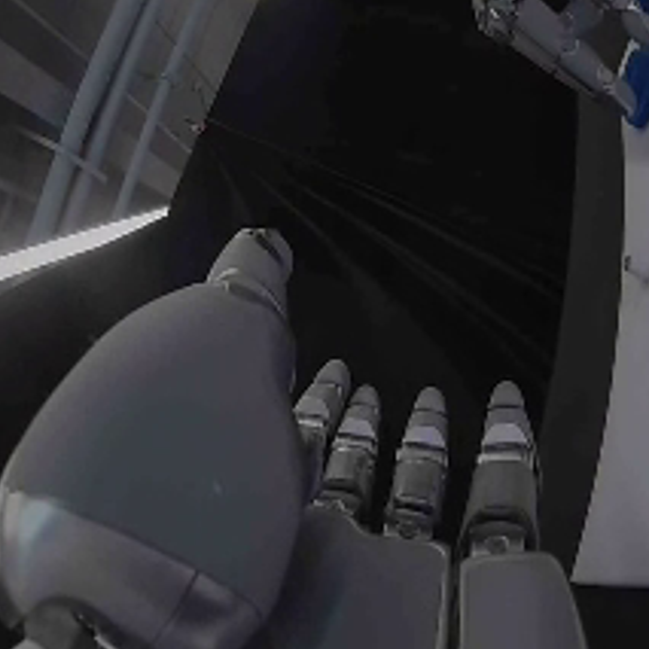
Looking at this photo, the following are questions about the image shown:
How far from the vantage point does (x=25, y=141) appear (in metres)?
1.793

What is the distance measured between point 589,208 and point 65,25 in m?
2.572

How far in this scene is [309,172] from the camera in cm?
126.1

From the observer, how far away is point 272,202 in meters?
1.272

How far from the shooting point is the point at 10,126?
5.524 ft

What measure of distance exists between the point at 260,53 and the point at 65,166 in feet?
3.995

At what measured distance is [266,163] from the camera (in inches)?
52.75

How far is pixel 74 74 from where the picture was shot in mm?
1939

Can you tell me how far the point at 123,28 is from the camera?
1814 mm

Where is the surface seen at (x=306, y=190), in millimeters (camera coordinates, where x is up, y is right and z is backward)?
(334, -53, -1252)

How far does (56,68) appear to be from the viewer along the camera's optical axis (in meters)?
1.828

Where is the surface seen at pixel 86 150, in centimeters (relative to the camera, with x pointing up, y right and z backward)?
(76.6, -130.8, -192.2)

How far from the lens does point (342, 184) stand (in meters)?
1.191

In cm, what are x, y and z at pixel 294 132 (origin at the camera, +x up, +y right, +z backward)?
(52.2, -9.4, -133.1)
